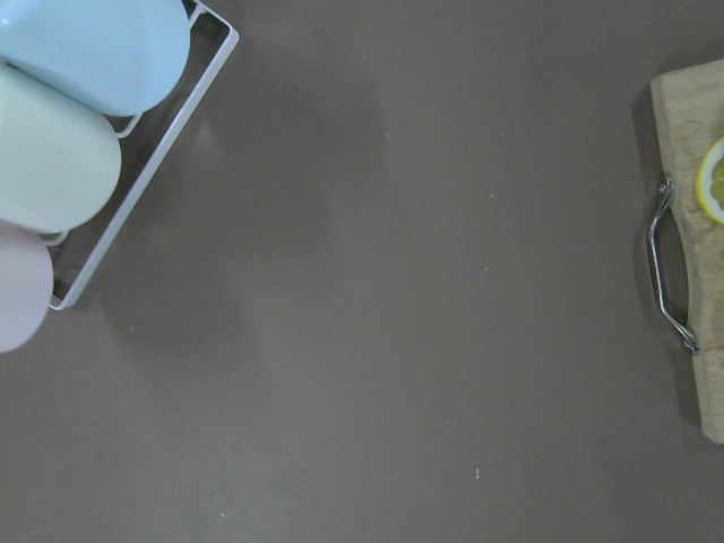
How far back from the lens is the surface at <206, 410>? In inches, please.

around 15.0 inches

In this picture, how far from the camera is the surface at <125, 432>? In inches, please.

around 15.3 inches

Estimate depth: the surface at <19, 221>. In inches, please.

around 10.1 inches

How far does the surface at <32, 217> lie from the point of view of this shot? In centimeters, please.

around 25.6 centimeters

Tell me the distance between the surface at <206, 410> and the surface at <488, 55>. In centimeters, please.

around 30.9 centimeters

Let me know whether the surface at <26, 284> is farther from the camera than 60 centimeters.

nope

